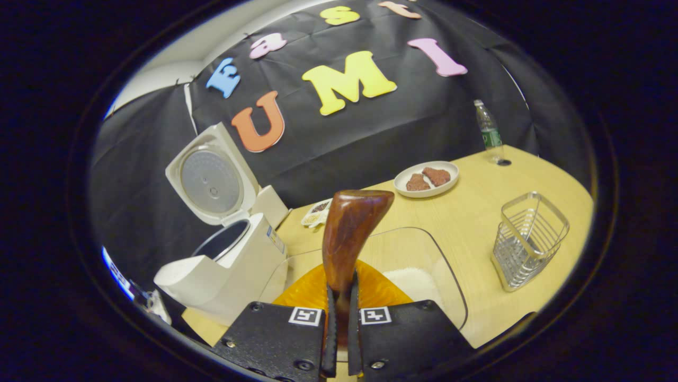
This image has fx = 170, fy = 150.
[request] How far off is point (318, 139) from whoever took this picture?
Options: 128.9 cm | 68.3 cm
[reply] 68.3 cm
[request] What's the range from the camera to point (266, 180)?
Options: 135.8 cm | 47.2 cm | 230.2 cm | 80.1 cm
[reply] 80.1 cm
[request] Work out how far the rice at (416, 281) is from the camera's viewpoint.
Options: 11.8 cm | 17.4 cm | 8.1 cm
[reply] 17.4 cm
